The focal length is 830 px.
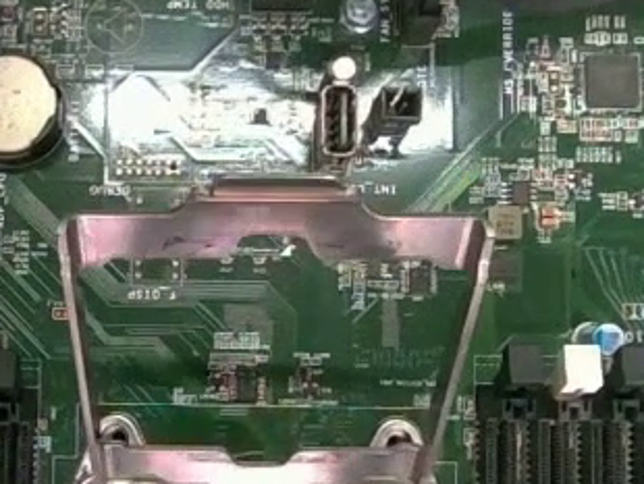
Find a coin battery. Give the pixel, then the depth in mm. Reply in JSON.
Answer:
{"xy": [7, 106], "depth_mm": 160}

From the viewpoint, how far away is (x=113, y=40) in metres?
0.172

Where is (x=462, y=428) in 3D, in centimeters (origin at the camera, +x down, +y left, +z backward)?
(3.7, -2.8, -16.6)

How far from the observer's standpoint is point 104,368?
15.9 cm

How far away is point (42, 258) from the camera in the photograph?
162 mm

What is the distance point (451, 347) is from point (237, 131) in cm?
6.1

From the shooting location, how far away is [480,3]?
183 millimetres

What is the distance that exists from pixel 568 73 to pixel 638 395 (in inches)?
2.66

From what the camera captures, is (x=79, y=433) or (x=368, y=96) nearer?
(x=79, y=433)

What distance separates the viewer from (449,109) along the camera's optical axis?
17.8 cm

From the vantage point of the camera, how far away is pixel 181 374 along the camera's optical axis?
16.1 cm

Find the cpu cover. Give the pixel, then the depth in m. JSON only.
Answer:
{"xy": [269, 227], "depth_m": 0.166}

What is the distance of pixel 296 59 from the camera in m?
0.176

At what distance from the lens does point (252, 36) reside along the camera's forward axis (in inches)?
6.93

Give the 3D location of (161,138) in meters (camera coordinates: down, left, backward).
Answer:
(-0.021, 0.033, -0.169)

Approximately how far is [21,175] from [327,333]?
7.0 centimetres

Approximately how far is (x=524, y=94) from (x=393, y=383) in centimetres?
6.5
